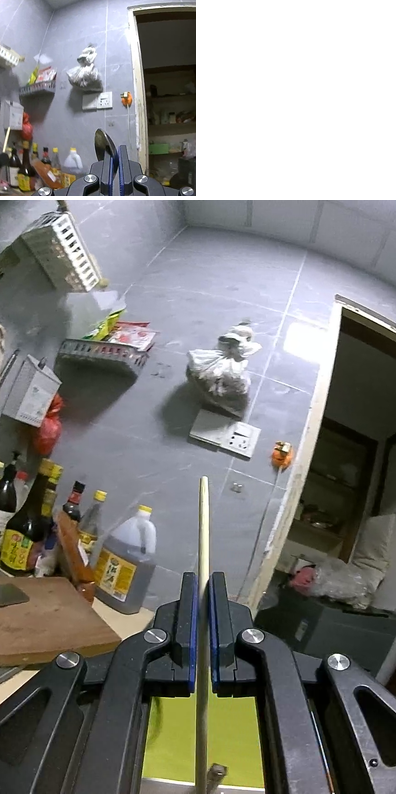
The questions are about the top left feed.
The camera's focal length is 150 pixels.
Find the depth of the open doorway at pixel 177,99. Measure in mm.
1859 millimetres.
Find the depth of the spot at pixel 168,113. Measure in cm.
184.3 centimetres.
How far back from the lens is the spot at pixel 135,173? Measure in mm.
81 millimetres.
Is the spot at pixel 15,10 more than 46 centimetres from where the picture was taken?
Yes.
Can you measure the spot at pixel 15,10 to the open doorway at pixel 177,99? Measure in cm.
212.5 centimetres.
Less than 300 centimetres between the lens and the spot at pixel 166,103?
Yes.
